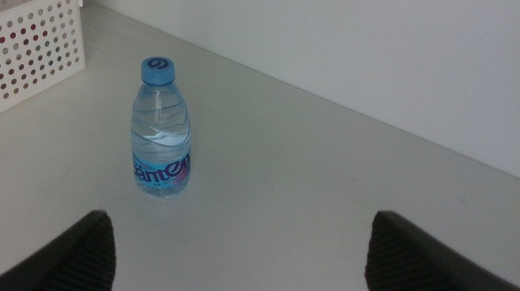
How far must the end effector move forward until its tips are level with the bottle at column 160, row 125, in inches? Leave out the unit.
11.2
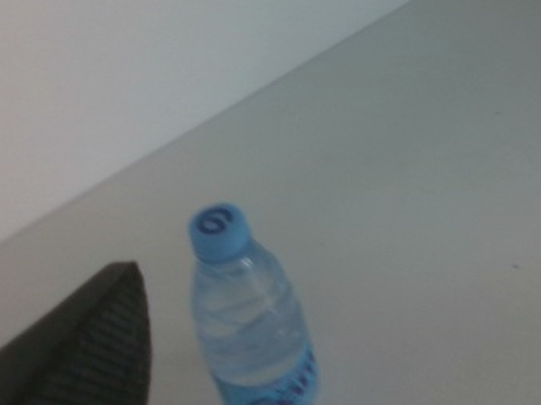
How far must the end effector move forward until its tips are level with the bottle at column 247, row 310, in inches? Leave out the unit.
8.8
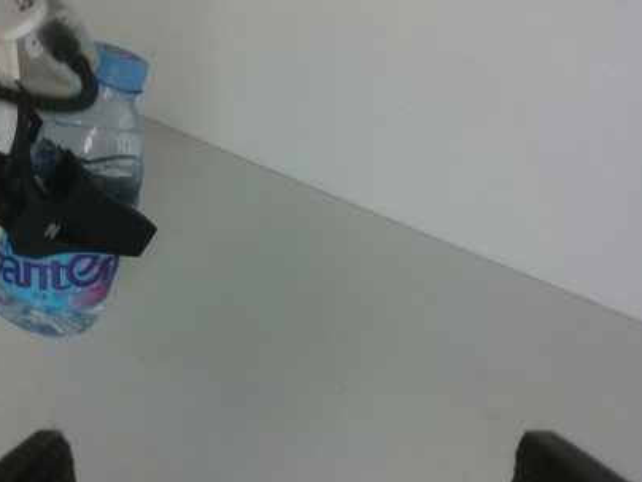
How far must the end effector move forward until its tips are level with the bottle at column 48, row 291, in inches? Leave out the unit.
10.3
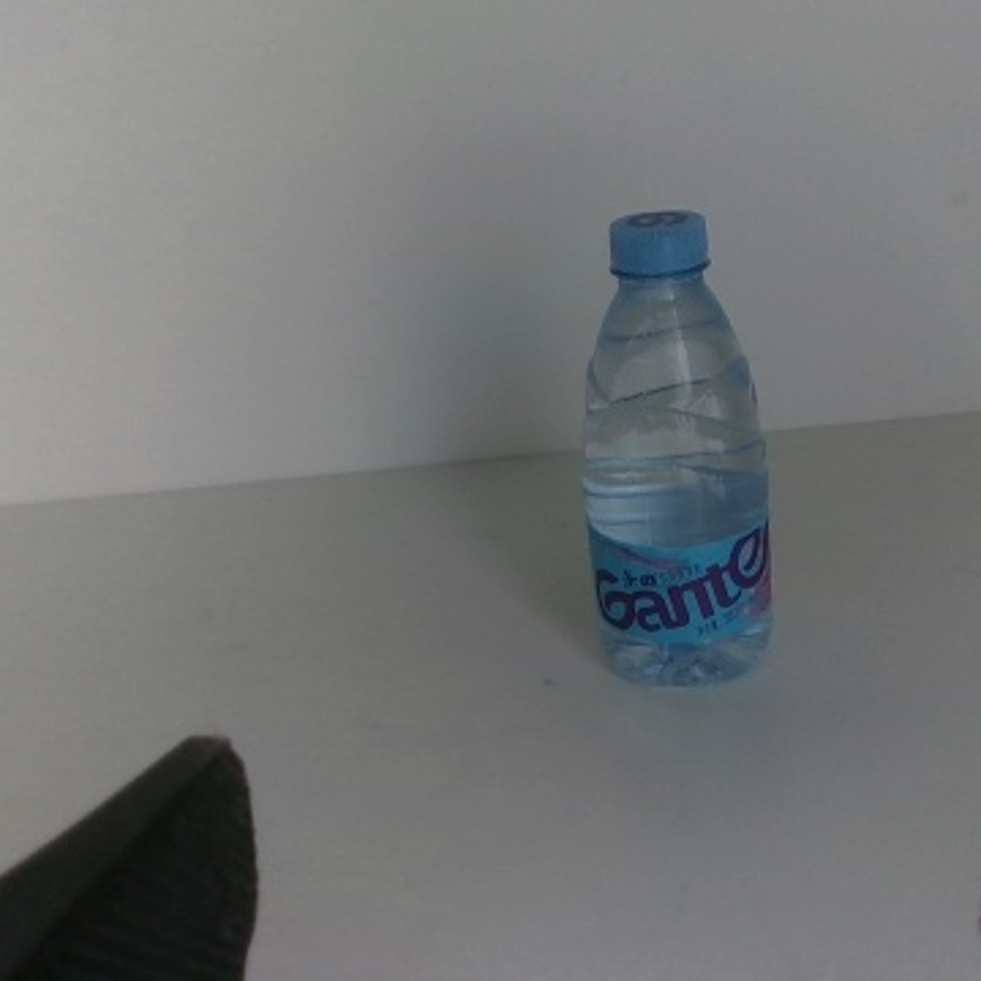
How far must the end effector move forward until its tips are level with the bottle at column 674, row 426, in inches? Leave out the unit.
11.2
